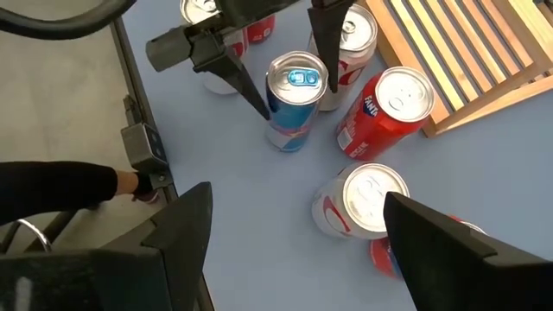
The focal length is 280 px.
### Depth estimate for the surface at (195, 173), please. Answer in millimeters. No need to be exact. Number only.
336

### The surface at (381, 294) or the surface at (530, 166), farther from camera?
surface at (530, 166)

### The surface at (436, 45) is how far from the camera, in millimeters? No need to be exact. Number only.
399

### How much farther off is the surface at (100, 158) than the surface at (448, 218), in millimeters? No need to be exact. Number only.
1078

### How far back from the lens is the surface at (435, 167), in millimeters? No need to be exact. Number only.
356

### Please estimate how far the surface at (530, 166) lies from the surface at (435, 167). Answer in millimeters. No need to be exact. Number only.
130

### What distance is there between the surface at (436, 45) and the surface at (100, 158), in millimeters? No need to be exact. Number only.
1255

